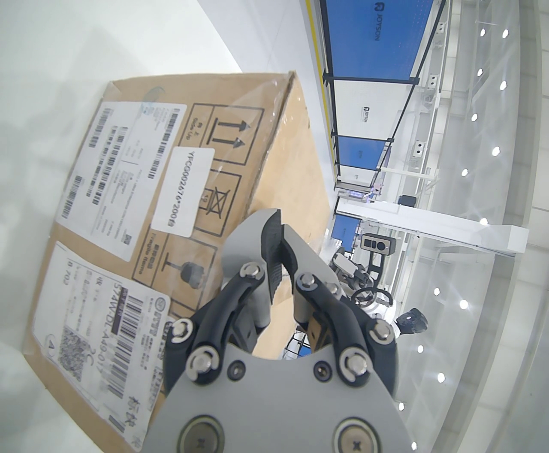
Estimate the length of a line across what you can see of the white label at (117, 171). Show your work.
Real size ≈ 9.7 cm
Edges: (91, 241), (143, 102)
Size in the image = √((143 − 91)² + (241 − 102)²) = 148 px
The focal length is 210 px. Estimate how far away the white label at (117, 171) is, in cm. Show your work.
Depth = focal length × real size / size in the image = 210 × 9.7 / 148 = 13.8 cm
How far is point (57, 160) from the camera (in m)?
0.140
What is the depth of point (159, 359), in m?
0.095
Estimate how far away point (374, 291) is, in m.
0.370
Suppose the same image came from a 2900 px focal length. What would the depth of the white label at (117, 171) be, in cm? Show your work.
Depth = focal length × real size / size in the image = 2900 × 9.7 / 148 = 190.1 cm
